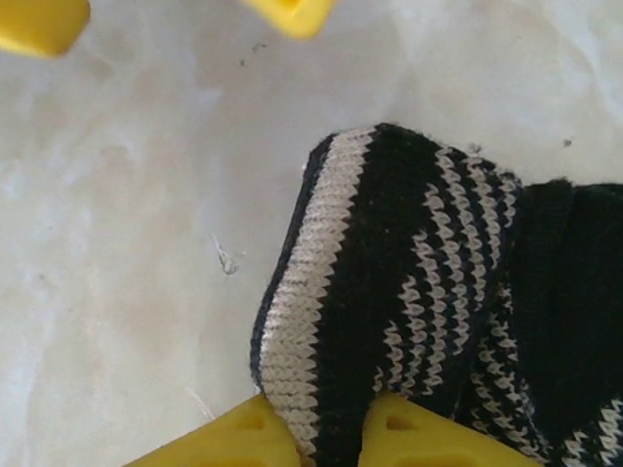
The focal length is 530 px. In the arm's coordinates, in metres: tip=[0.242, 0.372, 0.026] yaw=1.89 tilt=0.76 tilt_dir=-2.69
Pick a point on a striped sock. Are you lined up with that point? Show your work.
Striped sock: at (481, 303)
Going straight down, the gripper lands at: (319, 421)
Offset right in the picture: about 0.030 m
Offset up in the picture: about 0.020 m
Picture right, in the arm's axes = (cos(yaw), sin(yaw)) = (cos(1.89), sin(1.89)) = (-0.314, 0.949)
Picture up, in the arm's axes = (-sin(yaw), cos(yaw)) = (-0.949, -0.314)
Move = offset right * picture right + offset up * picture up = 0.030 * (-0.314, 0.949) + 0.020 * (-0.949, -0.314) = (-0.028, 0.022) m
Goal = tip + move = (0.242, 0.372) + (-0.028, 0.022) = (0.214, 0.394) m
Length of the move = sqrt((-0.028)^2 + 0.022^2) = 0.036 m
Lined up (within 0.02 m)? 0.036 >= 0.02, so no
